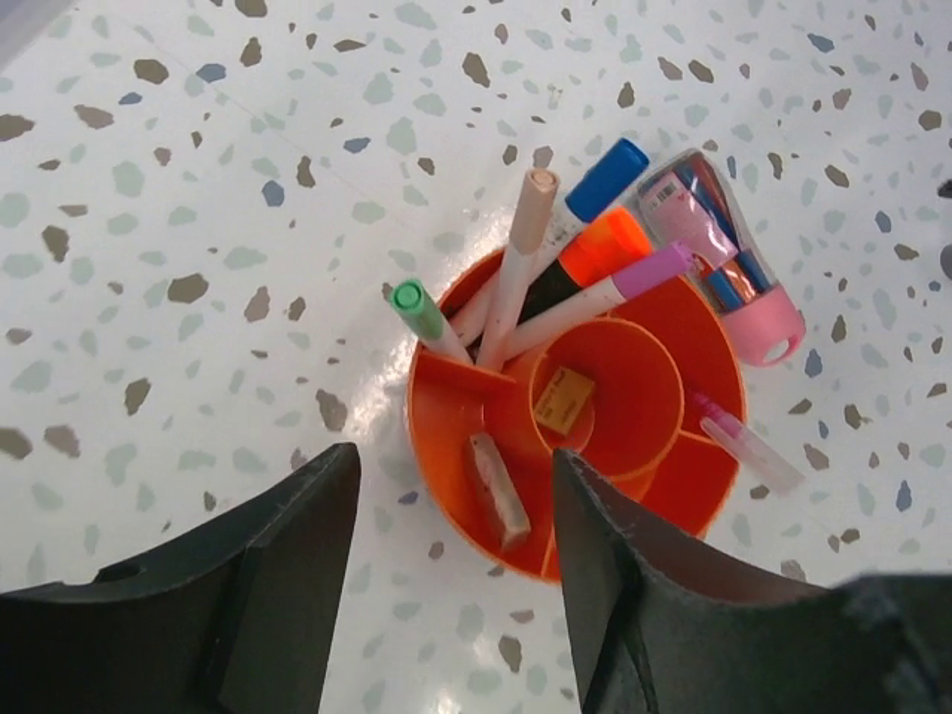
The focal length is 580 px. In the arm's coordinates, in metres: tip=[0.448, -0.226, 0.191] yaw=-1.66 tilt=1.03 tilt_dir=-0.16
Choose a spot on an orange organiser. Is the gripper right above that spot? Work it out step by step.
Orange organiser: at (635, 430)
Going straight down, the gripper lands at: (427, 461)
Offset right in the image ≈ 0.089 m
Offset up in the image ≈ 0.014 m
Image right, in the arm's axes = (cos(yaw), sin(yaw)) = (cos(-1.66), sin(-1.66)) = (-0.089, -0.996)
Image up, in the arm's axes = (-sin(yaw), cos(yaw)) = (0.996, -0.089)
Move = offset right × image right + offset up × image up = 0.089 × (-0.089, -0.996) + 0.014 × (0.996, -0.089) = (0.006, -0.090) m
Goal = tip + move = (0.448, -0.226) + (0.006, -0.090) = (0.454, -0.316) m
Length of the move = √(0.006² + (-0.090)²) = 0.090 m
Lined up (within 0.02 m)? 0.090 ≥ 0.02, so no
